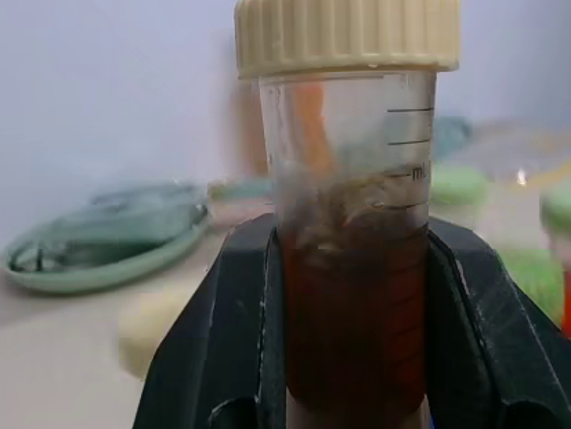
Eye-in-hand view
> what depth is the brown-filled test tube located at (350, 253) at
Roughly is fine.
8cm
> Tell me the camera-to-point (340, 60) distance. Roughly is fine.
7cm
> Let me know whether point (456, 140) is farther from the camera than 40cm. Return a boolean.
true
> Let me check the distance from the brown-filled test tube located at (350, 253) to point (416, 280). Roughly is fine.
1cm
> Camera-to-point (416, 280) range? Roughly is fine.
8cm
